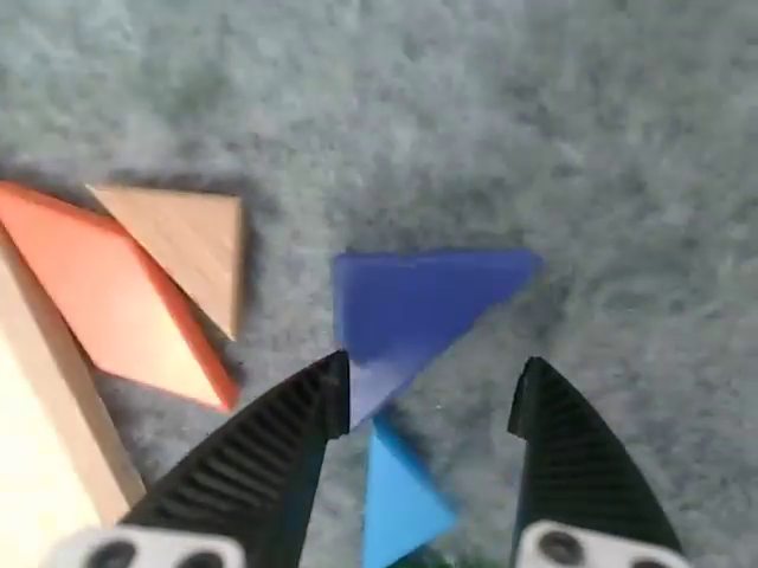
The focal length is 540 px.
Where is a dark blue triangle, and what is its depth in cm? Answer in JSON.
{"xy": [408, 302], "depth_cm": 12.7}
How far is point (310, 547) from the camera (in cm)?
15.7
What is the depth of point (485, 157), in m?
0.12
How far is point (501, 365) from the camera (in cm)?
13.8
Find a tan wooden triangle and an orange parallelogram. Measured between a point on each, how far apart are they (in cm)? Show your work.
Tan wooden triangle: at (185, 243), depth ≈ 12.5 cm
Orange parallelogram: at (113, 302), depth ≈ 13.0 cm
Gap in the image plane ≈ 2.4 cm
Depth gap = 13.0 - 12.5 = 0.5 cm
Total distance = √(gap in the image plane² + depth gap²) = √(2.4² + 0.5²) = 2.5 cm
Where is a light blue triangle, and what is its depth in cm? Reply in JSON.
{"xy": [396, 497], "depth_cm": 14.3}
